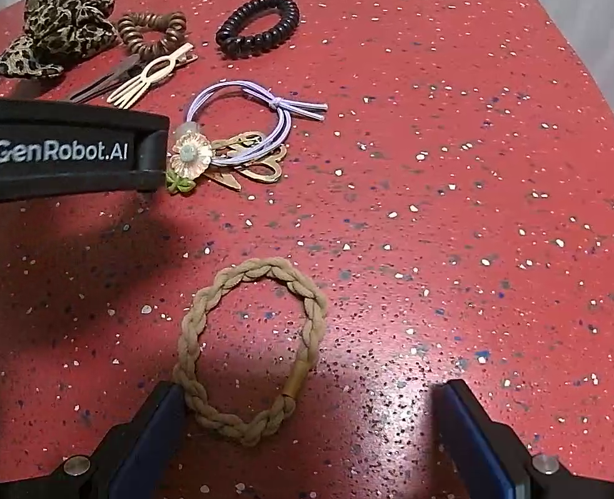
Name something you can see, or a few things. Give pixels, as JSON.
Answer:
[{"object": "tan braided hair tie", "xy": [251, 347]}]

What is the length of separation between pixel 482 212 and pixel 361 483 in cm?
11.3

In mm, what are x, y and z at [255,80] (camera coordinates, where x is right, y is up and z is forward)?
(-26, 86, 182)

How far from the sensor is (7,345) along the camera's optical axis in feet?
0.410

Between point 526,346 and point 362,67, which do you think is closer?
point 526,346

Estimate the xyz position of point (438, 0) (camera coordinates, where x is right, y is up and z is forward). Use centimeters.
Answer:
(9.5, 18.6, 22.9)

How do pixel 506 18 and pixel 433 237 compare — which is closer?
pixel 433 237

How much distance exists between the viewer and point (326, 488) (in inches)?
4.10

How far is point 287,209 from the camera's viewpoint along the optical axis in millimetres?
148

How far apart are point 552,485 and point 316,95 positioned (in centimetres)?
17.7

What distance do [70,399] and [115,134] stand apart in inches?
3.87

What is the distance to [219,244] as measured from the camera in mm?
142

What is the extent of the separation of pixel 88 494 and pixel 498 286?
0.477ft

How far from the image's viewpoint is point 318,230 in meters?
0.143

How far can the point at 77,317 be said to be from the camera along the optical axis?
0.130 metres

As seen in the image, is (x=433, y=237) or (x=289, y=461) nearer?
(x=289, y=461)

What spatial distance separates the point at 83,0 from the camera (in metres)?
0.190

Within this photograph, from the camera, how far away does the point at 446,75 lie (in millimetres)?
186
